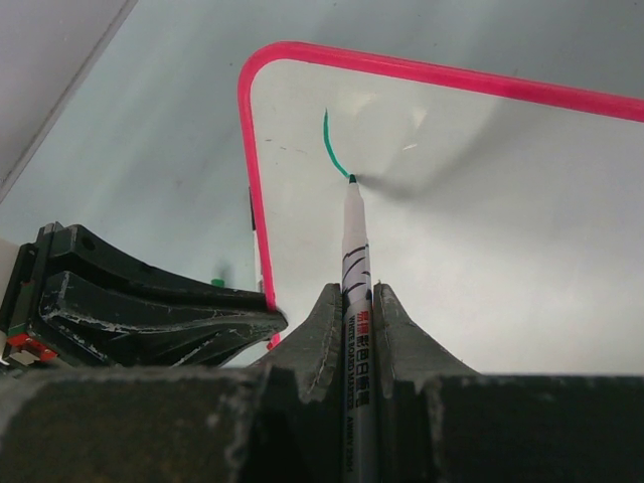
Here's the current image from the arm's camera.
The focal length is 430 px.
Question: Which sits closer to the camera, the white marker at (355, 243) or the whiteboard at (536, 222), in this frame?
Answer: The white marker.

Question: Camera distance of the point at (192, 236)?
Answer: 43.3 cm.

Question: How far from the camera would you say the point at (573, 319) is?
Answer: 19.0 cm.

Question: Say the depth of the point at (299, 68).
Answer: 15.8 cm.

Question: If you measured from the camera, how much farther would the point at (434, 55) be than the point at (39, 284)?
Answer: 18.1 cm.

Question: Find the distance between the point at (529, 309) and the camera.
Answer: 19.7 cm.

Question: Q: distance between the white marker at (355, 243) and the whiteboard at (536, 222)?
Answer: 8.0 cm.

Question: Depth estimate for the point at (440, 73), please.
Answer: 13.8 cm.

